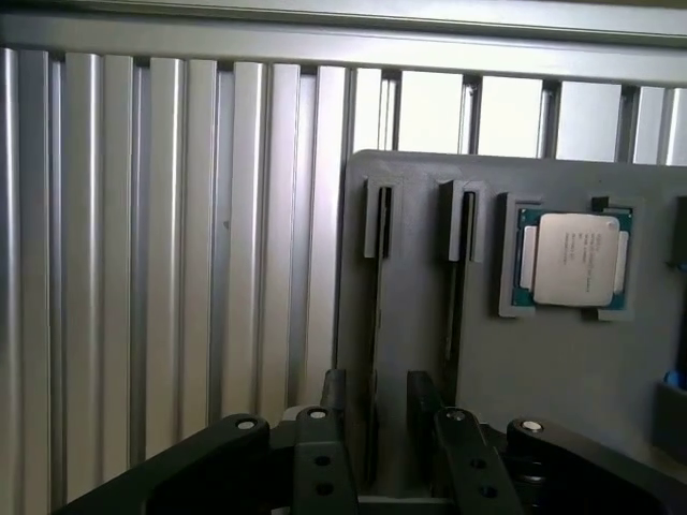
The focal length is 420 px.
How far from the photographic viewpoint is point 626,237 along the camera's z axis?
193 millimetres

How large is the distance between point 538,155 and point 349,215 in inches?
3.94

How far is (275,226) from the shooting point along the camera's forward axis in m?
0.210

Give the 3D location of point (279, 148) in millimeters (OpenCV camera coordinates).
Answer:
(-31, -56, 208)

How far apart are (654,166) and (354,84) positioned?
15.1 centimetres

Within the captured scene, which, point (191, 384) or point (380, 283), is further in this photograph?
point (191, 384)

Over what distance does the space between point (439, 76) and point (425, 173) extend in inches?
1.94

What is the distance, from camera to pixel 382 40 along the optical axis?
20.4 cm

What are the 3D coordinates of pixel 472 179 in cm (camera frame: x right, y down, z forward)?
(6.2, -4.0, 20.2)

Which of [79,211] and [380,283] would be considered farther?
[79,211]

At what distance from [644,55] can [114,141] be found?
26.6 centimetres

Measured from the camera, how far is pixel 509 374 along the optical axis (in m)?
0.209

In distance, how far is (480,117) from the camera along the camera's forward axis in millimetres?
208

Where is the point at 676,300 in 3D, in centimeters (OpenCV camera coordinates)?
(16.6, 1.9, 20.8)

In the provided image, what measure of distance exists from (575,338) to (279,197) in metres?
0.163

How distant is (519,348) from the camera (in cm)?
20.8

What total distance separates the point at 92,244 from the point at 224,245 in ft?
0.215

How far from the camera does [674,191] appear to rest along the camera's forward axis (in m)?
0.204

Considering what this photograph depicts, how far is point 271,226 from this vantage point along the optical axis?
210 millimetres

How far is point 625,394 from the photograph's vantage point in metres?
0.211

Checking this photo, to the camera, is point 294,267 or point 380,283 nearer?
point 380,283
